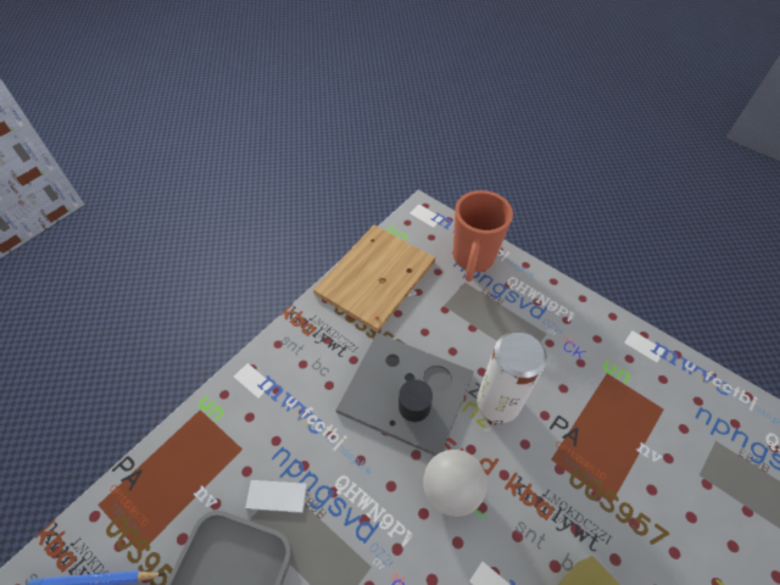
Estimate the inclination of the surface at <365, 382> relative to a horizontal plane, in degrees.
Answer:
0°
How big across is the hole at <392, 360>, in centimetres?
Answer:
1.8 centimeters
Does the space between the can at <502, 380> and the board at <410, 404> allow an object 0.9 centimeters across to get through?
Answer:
yes
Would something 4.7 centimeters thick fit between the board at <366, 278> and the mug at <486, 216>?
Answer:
no
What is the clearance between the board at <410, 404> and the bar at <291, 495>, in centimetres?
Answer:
8.8 centimeters
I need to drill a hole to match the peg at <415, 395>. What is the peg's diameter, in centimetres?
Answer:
3.9 centimeters
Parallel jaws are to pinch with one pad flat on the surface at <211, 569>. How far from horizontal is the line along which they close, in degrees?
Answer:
90°
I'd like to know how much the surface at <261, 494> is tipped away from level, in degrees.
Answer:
0°
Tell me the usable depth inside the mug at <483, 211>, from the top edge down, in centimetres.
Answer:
8.8 centimeters
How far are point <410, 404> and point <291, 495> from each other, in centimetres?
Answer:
16.3 centimeters
